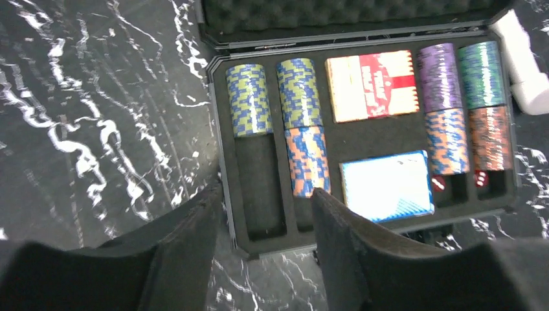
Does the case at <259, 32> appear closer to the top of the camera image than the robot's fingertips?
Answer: yes
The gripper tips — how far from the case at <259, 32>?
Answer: 192 mm
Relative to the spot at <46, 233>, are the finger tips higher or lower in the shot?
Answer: higher
